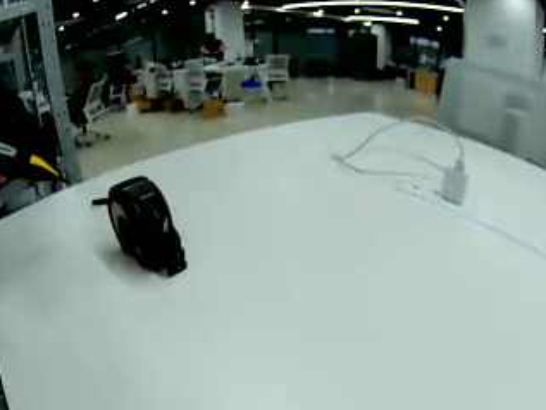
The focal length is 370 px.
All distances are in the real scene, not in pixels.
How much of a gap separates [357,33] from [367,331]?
19.570 feet

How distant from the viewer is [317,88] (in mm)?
4936

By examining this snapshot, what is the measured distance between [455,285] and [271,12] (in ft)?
18.889

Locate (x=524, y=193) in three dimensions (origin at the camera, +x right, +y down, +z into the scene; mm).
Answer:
(496, -56, 606)

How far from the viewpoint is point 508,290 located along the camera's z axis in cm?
32.5

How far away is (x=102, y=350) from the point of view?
0.808 ft

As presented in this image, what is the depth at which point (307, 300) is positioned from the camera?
30.5cm

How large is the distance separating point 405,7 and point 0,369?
6158 millimetres

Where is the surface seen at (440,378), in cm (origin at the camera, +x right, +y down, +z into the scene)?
(12.6, 11.9, 22.6)

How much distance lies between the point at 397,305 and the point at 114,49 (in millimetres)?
5744

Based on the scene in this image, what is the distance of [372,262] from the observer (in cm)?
36.2

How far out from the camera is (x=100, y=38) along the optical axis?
4.677 metres

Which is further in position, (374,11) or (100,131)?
(374,11)

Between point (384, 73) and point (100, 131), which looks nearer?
point (100, 131)

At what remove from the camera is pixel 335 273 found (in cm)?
34.5

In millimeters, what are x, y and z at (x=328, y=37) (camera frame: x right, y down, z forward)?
(884, -2726, 5366)

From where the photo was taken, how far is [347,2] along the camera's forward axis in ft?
16.985

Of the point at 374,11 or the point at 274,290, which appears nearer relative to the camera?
the point at 274,290

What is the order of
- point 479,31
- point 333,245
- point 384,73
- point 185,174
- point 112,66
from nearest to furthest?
1. point 333,245
2. point 185,174
3. point 479,31
4. point 112,66
5. point 384,73

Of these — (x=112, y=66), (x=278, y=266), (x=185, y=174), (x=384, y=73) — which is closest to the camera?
(x=278, y=266)

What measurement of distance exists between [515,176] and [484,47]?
13.294 feet

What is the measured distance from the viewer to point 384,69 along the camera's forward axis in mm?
5414

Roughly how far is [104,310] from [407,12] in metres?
6.039
